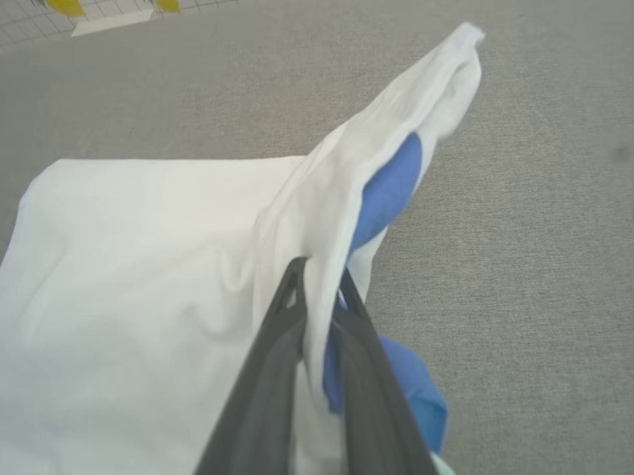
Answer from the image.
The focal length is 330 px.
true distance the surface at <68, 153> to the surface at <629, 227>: 403 mm.
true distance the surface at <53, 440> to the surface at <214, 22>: 370 mm.
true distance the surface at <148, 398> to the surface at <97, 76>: 305 mm.
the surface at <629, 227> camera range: 194 mm.
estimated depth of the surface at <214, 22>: 327 mm.
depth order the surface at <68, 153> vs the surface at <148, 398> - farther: The surface at <68, 153>.
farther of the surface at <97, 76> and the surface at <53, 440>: The surface at <97, 76>.
